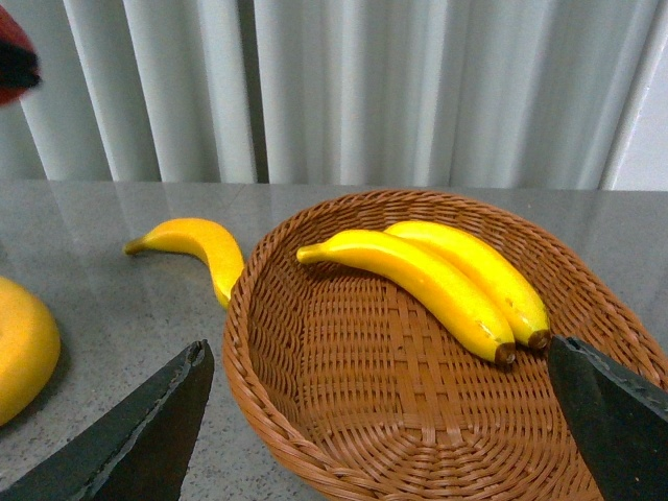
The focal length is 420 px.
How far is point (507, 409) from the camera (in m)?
0.26
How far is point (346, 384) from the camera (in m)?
0.28
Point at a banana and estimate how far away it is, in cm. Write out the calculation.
Pixel: (434, 282)
Opposite edges: (330, 238), (511, 334)
Apparent span = sqrt((511 - 330)^2 + (334 - 238)^2) = 205 px
Real span ≈ 16.8 cm
Distance from the camera = focal length * real span / apparent span = 420 * 16.8 / 205 = 34.4 cm
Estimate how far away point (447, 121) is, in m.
0.60
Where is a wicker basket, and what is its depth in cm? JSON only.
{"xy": [353, 385], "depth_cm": 28.0}
